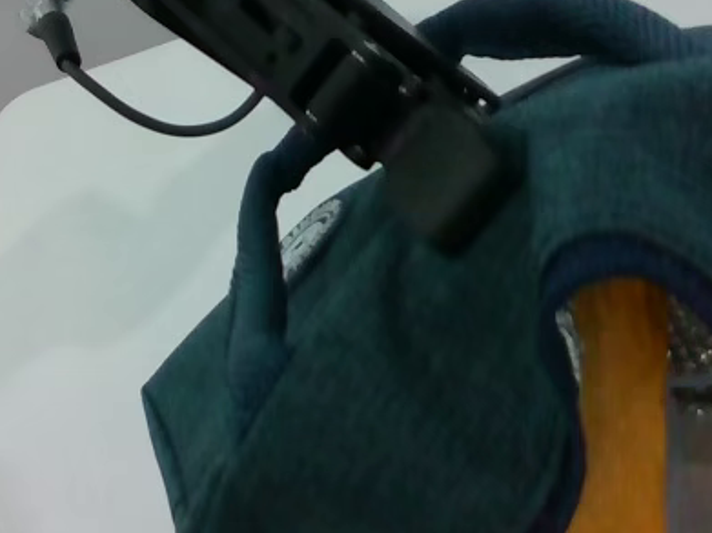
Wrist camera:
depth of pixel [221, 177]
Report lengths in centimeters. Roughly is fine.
Around 61 centimetres.

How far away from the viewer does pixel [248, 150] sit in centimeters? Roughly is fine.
About 62 centimetres from the camera.

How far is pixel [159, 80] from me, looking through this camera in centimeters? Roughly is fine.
About 68 centimetres from the camera.

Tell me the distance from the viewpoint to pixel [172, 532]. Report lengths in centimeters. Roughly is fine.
Estimated at 46 centimetres.

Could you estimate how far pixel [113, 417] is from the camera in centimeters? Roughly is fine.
Looks like 51 centimetres.

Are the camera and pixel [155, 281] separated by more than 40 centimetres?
yes

